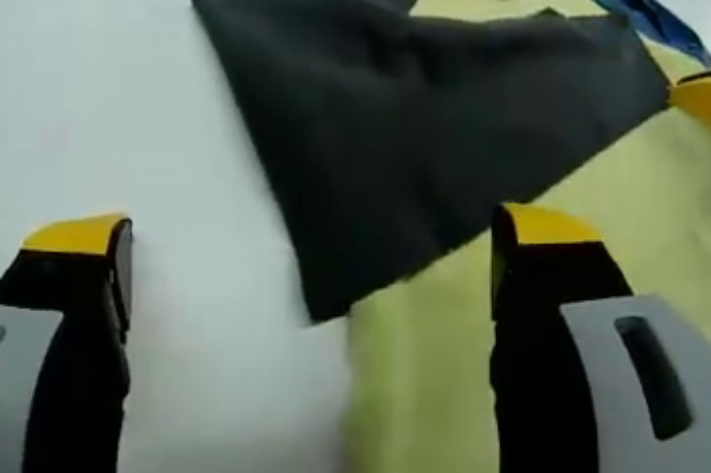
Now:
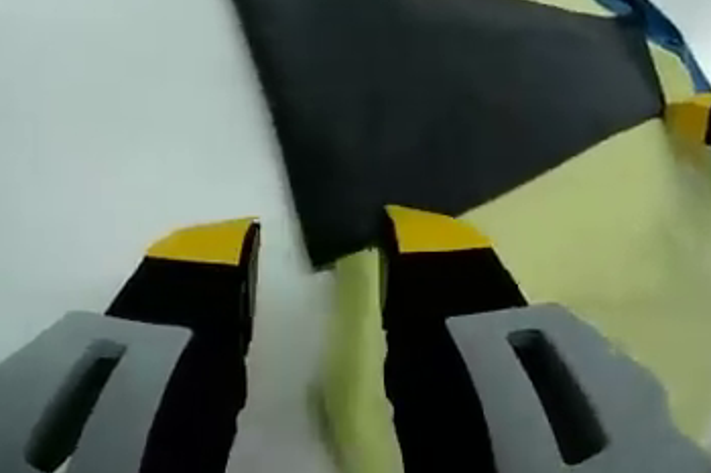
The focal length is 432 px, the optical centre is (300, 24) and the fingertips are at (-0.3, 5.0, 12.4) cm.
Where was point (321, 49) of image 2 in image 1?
[321, 88]
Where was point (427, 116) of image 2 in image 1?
[438, 148]
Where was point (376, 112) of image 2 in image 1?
[382, 148]
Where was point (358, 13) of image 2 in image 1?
[361, 47]
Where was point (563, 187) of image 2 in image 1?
[586, 203]
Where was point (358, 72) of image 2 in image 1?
[362, 108]
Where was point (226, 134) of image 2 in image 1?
[216, 184]
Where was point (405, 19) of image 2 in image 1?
[411, 49]
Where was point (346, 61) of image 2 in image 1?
[348, 99]
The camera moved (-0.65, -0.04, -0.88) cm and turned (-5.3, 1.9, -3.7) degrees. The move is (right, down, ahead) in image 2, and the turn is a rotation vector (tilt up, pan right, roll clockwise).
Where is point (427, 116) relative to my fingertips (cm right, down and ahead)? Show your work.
In image 1: (438, 148)
Lens distortion: too large to triangulate
Depth by eye ≈ 17.4 cm
Right of the camera ≈ 5.4 cm
Down from the camera ≈ 3.9 cm
From the fingertips = (right, down, depth) − fingertips = (5.4, 3.9, 17.4) − (-0.3, 5.0, 12.4) = (5.7, -1.1, 5.0) cm
Between the fingers? no
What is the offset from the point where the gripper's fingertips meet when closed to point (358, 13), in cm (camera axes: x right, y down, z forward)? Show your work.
In image 1: (361, 47)
Lens distortion: small
Without the rotation = (361, 47) rotated by (5.3, -1.9, 3.7) degrees = (346, 10)
Disparity in x = 346 − 358 = -12 px
Pixels from centre = 346 − 300 = 46 px
Depth = (focal length × move right − pixels from centre × move ahead) ÷ disparity = (432 × (-0.65) − 46 × (-0.88)) ÷ (-12) = (-280.8 − (-40.48)) ÷ (-12) = -240.32 ÷ (-12) = 20.0 cm
Right of the camera = (x − centre x) × depth ÷ focal length = (358 − 300) × 20.0 ÷ 432 = 2.7 cm
Down from the camera = (y − centre y) × depth ÷ focal length = (13 − 24) × 20.0 ÷ 432 = -0.5 cm
From the fingertips = (right, down, depth) − fingertips = (2.7, -0.5, 20.0) − (-0.3, 5.0, 12.4) = (3.0, -5.5, 7.6) cm
Between the fingers? no
